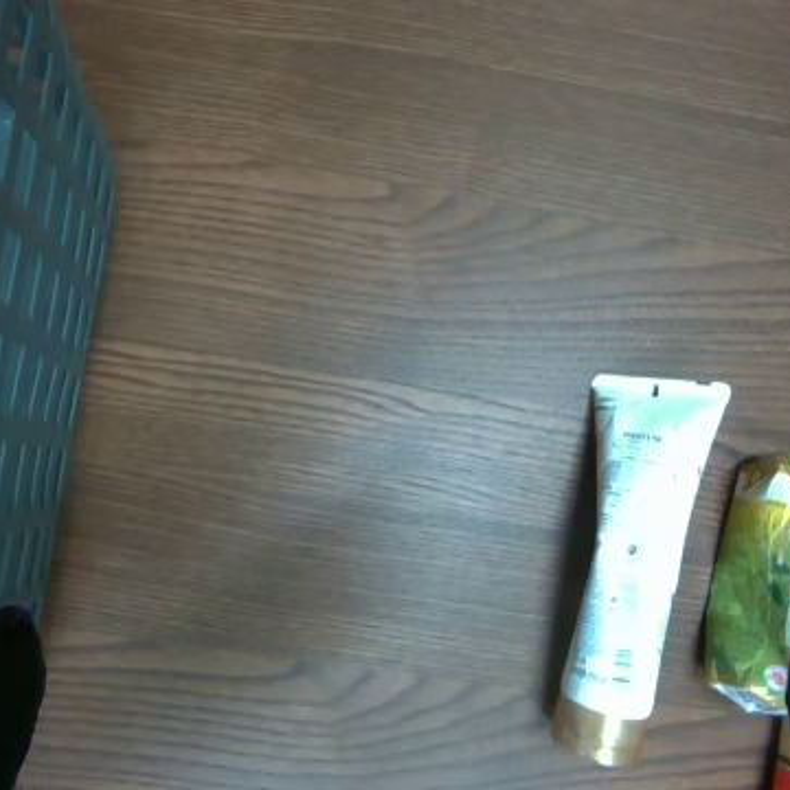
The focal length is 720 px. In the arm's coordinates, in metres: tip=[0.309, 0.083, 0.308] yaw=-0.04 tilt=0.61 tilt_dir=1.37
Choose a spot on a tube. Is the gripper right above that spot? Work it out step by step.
Tube: at (657, 413)
Where the gripper would land: (342, 534)
Offset right in the image ≈ 0.172 m
Offset up in the image ≈ 0.069 m
Image right, in the arm's axes = (cos(yaw), sin(yaw)) = (cos(-0.04), sin(-0.04)) = (0.999, -0.040)
Image up, in the arm's axes = (-sin(yaw), cos(yaw)) = (0.040, 0.999)
Move = offset right × image right + offset up × image up = 0.172 × (0.999, -0.040) + 0.069 × (0.040, 0.999) = (0.175, 0.062) m
New position = tip + move = (0.309, 0.083) + (0.175, 0.062) = (0.484, 0.145) m
Distance to move = √(0.175² + 0.062²) = 0.186 m
Lined up (within 0.02 m)? 0.186 ≥ 0.02, so no
